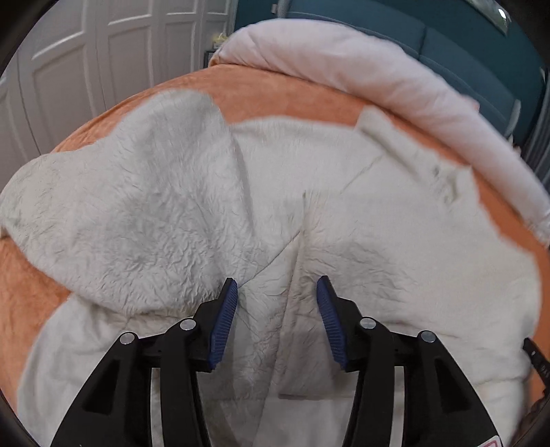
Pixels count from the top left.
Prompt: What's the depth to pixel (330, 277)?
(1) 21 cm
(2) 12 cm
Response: 2

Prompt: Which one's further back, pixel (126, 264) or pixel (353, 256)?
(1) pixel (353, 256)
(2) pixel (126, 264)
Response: 1

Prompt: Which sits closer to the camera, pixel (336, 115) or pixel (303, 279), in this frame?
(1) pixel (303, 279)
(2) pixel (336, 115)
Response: 1

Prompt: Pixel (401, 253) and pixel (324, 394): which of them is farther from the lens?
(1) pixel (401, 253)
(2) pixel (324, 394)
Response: 1

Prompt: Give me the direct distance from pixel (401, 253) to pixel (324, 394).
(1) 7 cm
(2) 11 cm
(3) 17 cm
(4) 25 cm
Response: 2

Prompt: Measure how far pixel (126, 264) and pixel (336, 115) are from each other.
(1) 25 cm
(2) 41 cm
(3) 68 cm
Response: 2

